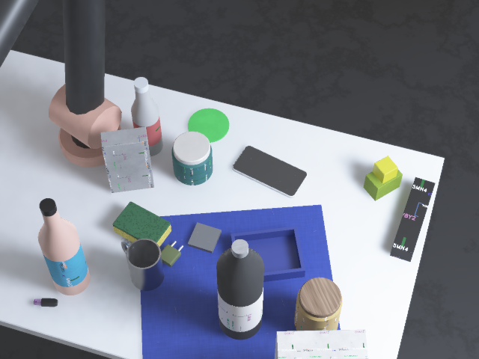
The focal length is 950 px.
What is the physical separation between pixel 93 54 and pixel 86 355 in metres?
0.979

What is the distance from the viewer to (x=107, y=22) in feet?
10.520

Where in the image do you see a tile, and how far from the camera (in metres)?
[204, 238], 2.032 metres

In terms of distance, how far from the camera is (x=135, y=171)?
2052mm

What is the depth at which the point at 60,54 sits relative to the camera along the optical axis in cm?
313.1

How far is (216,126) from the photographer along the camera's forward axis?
2202 mm

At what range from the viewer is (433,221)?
9.130 ft

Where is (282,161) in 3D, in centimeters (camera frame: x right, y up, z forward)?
(9.7, 4.1, 214.5)

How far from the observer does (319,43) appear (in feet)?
10.347

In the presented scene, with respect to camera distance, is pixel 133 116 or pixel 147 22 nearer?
pixel 133 116

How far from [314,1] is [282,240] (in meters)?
1.437

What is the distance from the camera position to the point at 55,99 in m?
2.061

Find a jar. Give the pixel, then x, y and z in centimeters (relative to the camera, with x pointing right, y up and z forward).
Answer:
(192, 158), at (-10.1, 4.4, 204.2)

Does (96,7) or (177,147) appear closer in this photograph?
(96,7)

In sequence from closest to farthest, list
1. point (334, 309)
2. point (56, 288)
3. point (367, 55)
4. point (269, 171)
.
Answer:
point (334, 309) < point (56, 288) < point (269, 171) < point (367, 55)

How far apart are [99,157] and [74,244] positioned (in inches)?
13.34

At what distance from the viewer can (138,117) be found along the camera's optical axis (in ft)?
6.711

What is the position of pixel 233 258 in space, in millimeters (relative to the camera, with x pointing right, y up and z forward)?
(-10, -141, 1692)

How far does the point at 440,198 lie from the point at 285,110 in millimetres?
560
